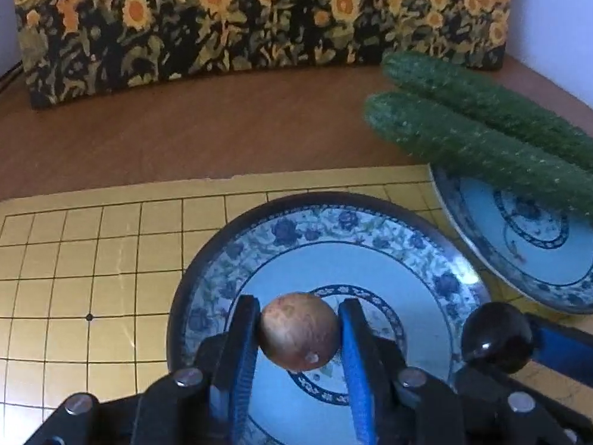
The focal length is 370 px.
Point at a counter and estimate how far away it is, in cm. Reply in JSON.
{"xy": [190, 128], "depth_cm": 24.0}
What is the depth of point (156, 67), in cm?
26.0
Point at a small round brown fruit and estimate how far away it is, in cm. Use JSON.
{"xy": [299, 329], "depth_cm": 10.3}
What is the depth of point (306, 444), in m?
0.12
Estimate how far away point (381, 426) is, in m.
0.07
